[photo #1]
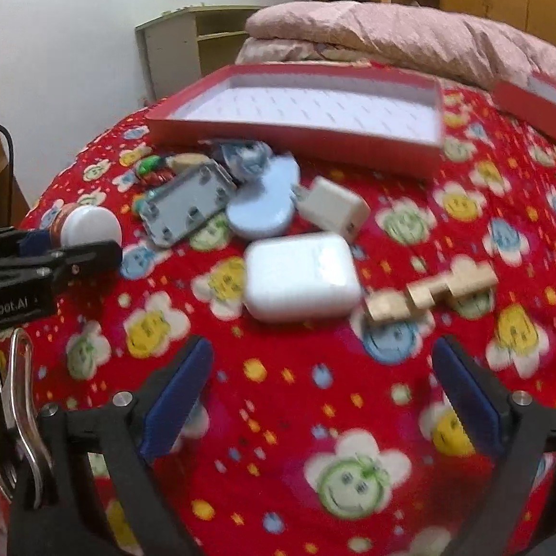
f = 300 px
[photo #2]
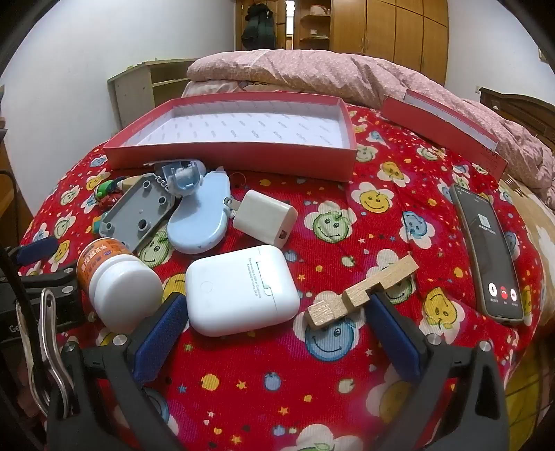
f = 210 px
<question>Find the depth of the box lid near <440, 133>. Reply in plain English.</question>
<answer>Seen from the camera, the box lid near <440, 133> lies at a depth of 27.0 cm.</answer>
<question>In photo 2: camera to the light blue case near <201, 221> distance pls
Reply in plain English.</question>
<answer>The scene depth at the light blue case near <201, 221> is 12.9 cm.</answer>
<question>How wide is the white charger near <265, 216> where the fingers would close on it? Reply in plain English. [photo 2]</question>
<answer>The width of the white charger near <265, 216> is 2.5 cm.</answer>
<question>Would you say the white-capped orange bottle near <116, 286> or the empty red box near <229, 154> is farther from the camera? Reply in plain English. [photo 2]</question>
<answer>From the camera's viewpoint, the farther of the white-capped orange bottle near <116, 286> and the empty red box near <229, 154> is the empty red box.</answer>
